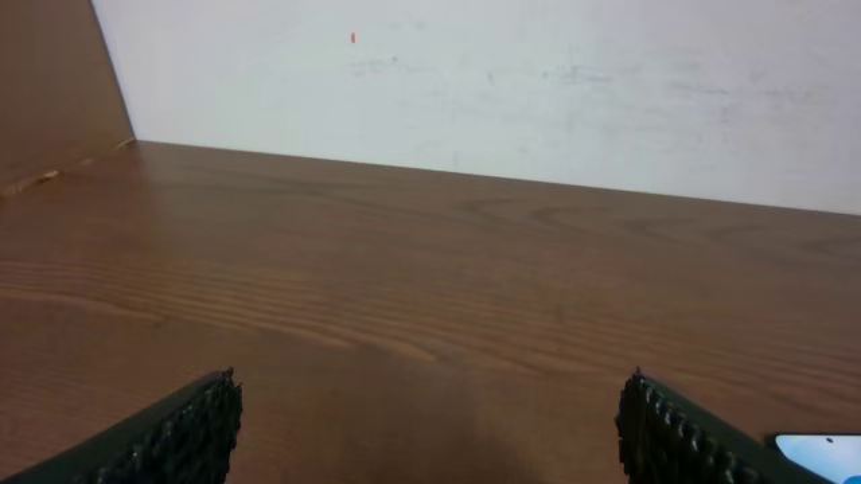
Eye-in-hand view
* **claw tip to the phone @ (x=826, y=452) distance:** 307 mm
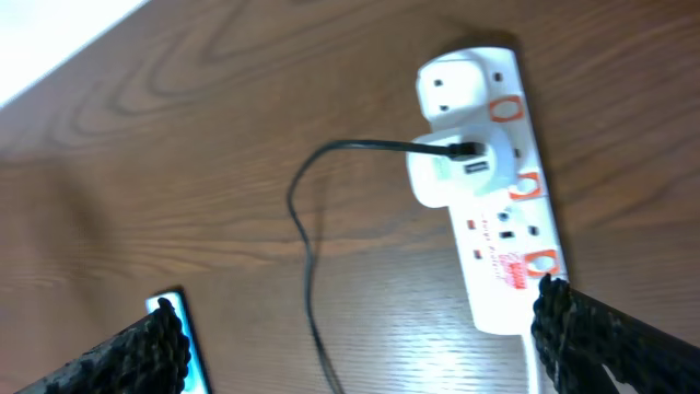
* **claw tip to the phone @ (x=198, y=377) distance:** 441 mm
